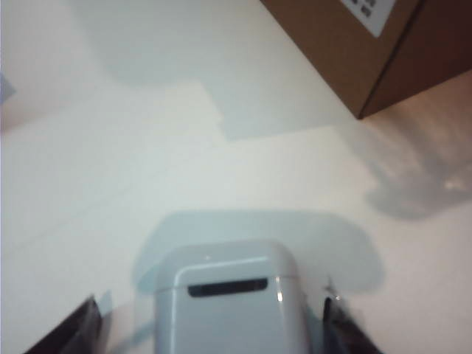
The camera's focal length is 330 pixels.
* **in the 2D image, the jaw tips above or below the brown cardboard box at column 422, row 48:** Below
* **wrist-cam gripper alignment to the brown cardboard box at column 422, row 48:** Right 7 centimetres, up 6 centimetres
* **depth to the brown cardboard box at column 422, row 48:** 12 centimetres
